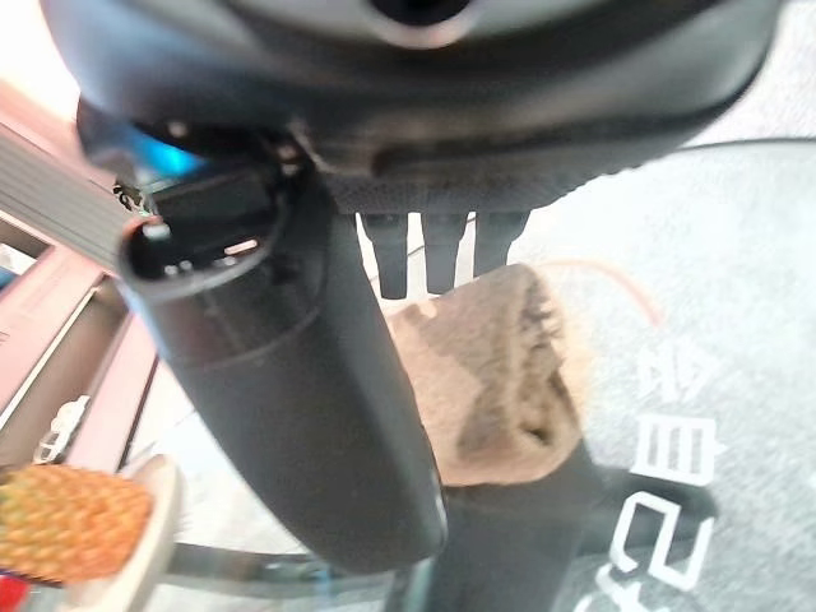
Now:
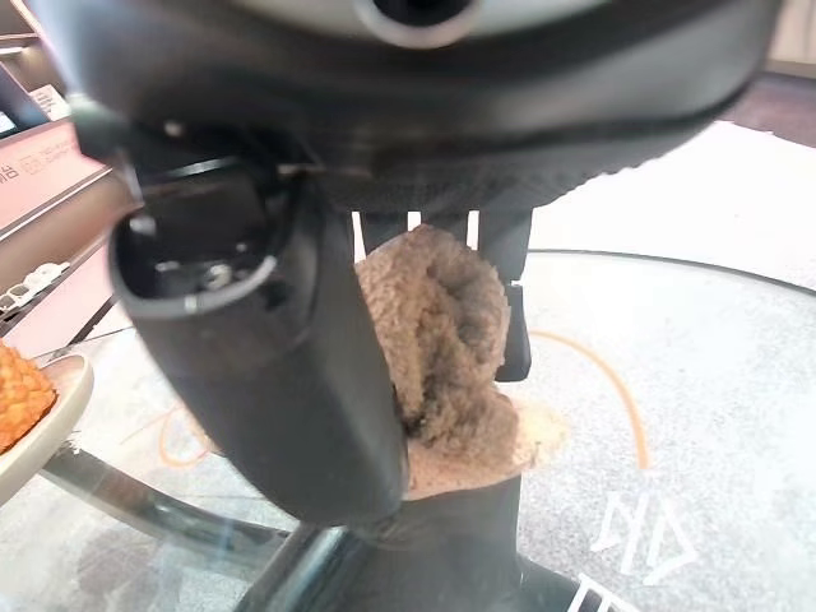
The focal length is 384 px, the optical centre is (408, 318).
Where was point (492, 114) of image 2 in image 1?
on the gripper
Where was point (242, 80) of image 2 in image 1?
on the gripper
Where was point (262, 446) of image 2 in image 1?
on the gripper
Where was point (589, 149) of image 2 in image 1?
on the gripper
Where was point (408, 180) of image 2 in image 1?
on the gripper
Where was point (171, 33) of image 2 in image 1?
on the gripper
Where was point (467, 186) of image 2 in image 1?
on the gripper
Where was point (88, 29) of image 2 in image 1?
on the gripper
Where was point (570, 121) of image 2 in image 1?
on the gripper
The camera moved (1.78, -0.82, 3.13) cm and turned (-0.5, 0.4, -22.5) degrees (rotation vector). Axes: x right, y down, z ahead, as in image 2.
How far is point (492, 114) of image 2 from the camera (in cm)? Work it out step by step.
Same point in image 1: it moves with the camera, so can't triangulate
Depth ≈ 4.9 cm
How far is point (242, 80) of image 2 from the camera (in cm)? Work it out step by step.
Same point in image 1: it moves with the camera, so can't triangulate
Depth ≈ 4.5 cm
